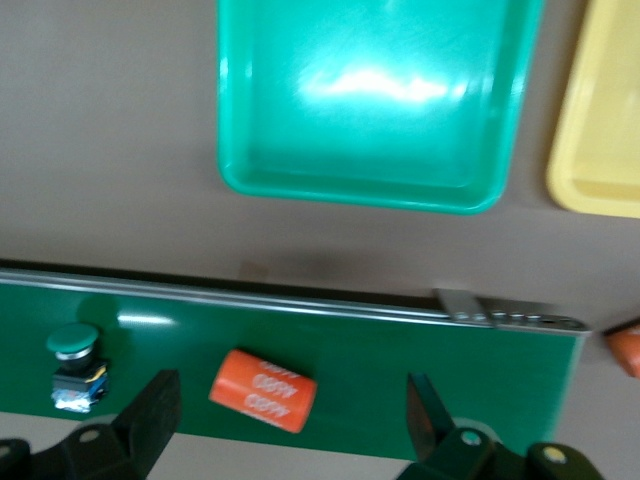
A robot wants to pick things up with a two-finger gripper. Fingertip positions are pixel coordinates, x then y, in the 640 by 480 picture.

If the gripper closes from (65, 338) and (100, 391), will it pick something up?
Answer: No

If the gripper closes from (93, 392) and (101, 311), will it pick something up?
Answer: No

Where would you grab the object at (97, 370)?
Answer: [[52, 363], [113, 367]]

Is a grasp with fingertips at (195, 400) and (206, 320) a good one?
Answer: No

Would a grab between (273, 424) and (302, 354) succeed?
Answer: Yes

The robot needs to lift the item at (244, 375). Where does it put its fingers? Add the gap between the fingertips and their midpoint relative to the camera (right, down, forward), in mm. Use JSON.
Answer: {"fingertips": [[239, 414], [260, 337]], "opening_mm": 86, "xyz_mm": [-66, 122, 346]}

